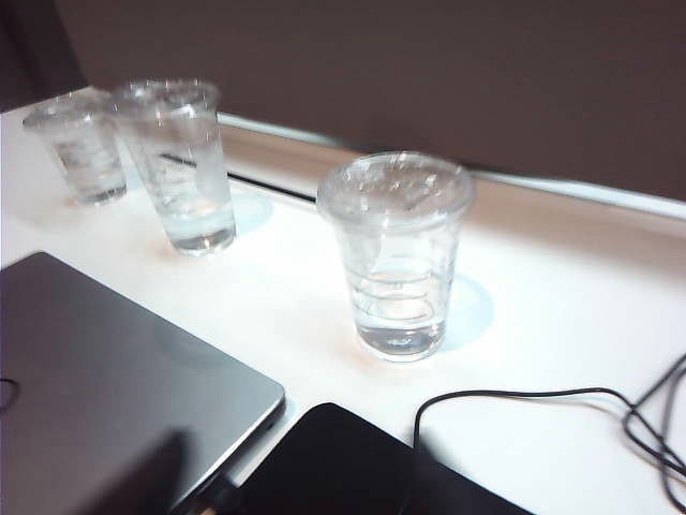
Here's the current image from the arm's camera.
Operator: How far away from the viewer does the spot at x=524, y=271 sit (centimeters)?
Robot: Roughly 41.4 centimeters from the viewpoint.
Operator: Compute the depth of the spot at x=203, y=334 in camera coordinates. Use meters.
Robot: Depth: 0.383 meters.
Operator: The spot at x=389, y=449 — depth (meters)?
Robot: Around 0.279 meters.
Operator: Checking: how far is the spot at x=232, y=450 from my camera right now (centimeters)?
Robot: 27.1 centimeters or so.
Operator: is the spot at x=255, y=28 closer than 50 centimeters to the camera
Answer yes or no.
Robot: no
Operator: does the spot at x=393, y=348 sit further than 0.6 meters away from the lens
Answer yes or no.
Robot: no
